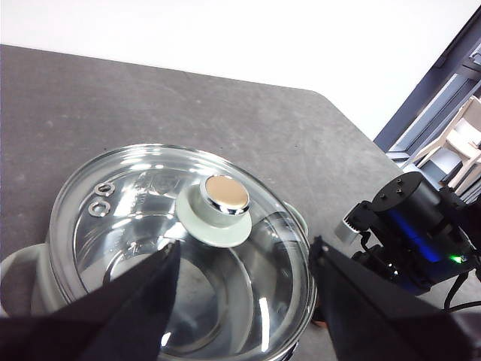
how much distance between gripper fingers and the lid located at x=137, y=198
25.0 centimeters
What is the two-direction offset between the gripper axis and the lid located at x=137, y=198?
left: 11.2 centimeters, down: 7.0 centimeters
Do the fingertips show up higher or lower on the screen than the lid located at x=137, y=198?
lower
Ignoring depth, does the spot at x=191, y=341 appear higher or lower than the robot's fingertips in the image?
lower
